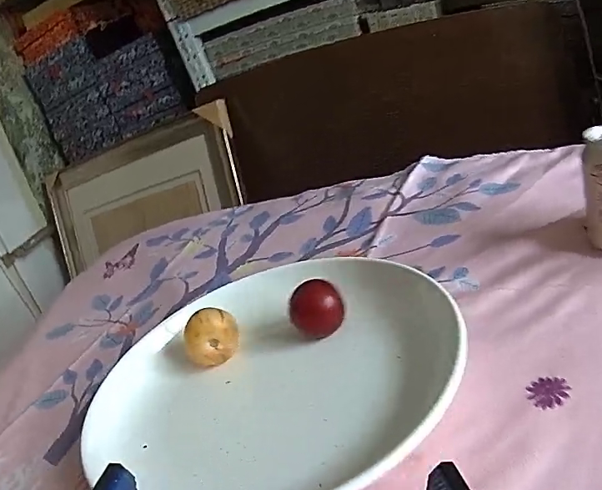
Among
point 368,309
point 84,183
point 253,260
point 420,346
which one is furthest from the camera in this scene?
point 84,183

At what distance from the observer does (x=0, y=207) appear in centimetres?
136.9

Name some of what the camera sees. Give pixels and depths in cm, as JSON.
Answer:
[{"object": "red fruit", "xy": [316, 307], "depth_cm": 35.7}, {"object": "yellow fruit", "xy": [212, 336], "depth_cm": 37.0}, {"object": "white plate", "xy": [280, 454], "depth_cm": 27.8}]

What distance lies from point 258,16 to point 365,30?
10.48 inches

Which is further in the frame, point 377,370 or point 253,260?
point 253,260

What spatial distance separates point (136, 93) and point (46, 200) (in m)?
0.47

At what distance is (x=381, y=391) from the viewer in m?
0.30

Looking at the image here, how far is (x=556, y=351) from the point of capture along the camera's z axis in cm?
28.3

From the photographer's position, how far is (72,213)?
1.45 m

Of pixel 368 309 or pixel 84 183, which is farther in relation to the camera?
pixel 84 183

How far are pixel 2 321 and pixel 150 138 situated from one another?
0.69 meters

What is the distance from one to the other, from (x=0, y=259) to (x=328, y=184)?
0.98 meters

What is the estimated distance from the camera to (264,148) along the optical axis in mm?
1263

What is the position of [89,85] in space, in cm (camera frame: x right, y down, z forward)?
(-63.1, -51.0, 143.4)

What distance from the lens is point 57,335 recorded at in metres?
0.54

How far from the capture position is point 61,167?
5.291 ft

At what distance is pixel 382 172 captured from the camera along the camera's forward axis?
3.900 ft

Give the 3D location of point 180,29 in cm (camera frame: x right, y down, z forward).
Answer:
(-29.6, -56.0, 121.2)
